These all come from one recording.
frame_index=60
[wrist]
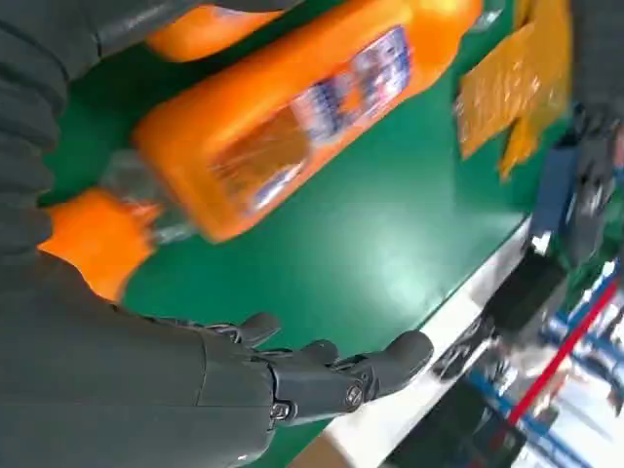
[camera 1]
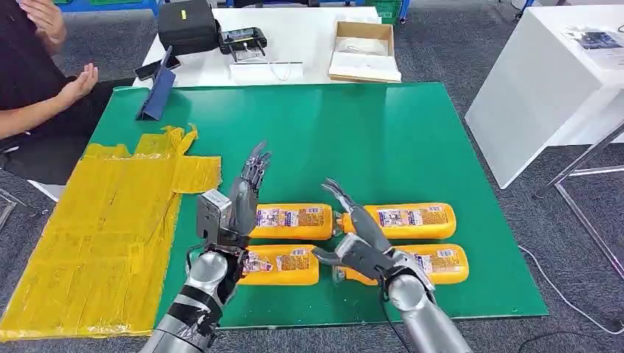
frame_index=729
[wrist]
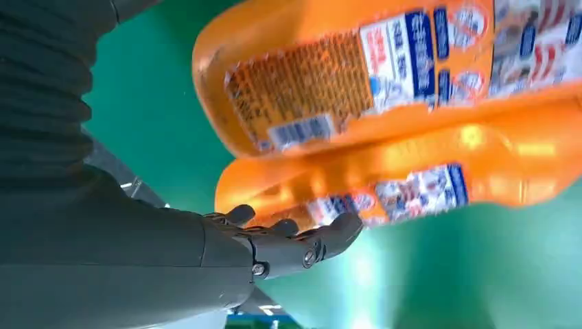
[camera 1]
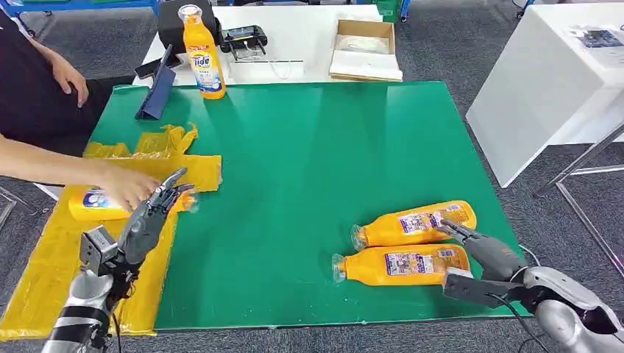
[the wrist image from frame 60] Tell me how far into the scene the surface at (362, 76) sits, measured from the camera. approximately 25.6 cm
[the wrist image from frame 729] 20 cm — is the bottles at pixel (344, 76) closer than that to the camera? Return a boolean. true
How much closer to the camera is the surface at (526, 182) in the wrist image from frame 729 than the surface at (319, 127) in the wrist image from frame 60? 9.0 cm
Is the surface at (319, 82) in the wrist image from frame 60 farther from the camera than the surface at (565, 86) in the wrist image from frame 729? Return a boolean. true
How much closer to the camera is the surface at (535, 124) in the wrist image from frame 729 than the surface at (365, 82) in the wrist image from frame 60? 10.9 cm
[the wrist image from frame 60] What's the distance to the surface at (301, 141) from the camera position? approximately 25.0 cm
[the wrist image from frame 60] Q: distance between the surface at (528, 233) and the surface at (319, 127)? approximately 64.3 cm
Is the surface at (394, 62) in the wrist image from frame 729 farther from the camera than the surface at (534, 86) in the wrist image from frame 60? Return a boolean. false
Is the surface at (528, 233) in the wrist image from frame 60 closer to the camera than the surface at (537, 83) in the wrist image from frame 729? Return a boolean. false
